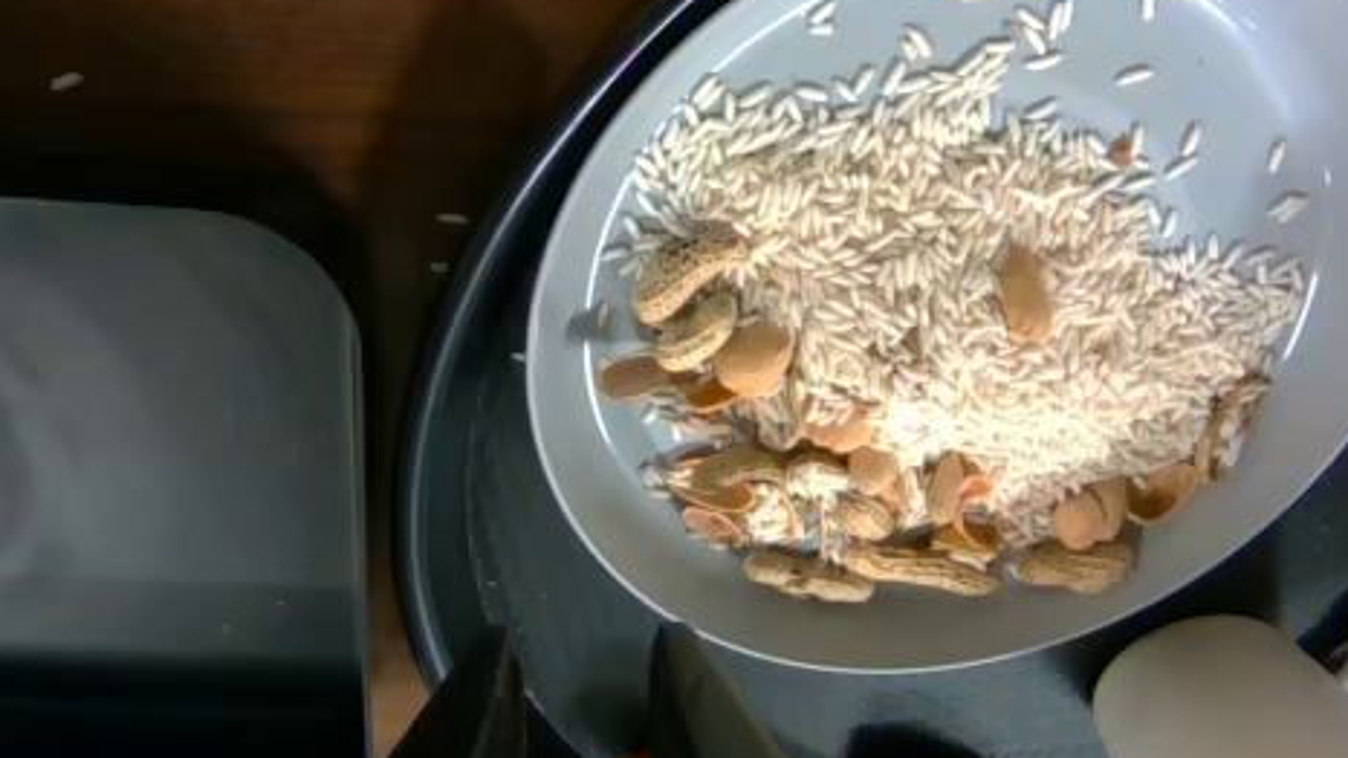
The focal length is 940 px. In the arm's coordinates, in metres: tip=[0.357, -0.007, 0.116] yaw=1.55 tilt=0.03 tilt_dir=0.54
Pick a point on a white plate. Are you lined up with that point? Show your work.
White plate: at (1277, 53)
Going straight down, the gripper lands at: (583, 257)
Error right in the picture ≈ 0.133 m
Error up in the picture ≈ 0.042 m
Picture right, in the arm's axes = (cos(yaw), sin(yaw)) = (cos(1.55), sin(1.55)) = (0.021, 1.000)
Picture up, in the arm's axes = (-sin(yaw), cos(yaw)) = (-1.000, 0.021)
Move = error right × picture right + error up × picture up = 0.133 × (0.021, 1.000) + 0.042 × (-1.000, 0.021) = (-0.039, 0.134) m
Goal = tip + move = (0.357, -0.007) + (-0.039, 0.134) = (0.318, 0.127) m
Distance to move = √((-0.039)² + 0.134²) = 0.140 m
Lined up (within 0.02 m)? 0.140 ≥ 0.02, so no
